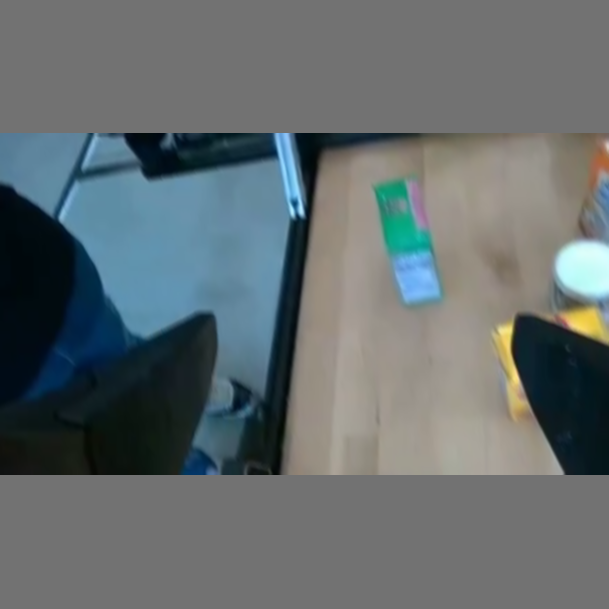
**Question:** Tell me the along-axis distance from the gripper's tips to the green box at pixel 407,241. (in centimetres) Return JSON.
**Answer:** {"value_cm": 26.0}

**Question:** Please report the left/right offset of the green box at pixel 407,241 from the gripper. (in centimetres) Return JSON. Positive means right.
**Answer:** {"right_cm": 5.6}

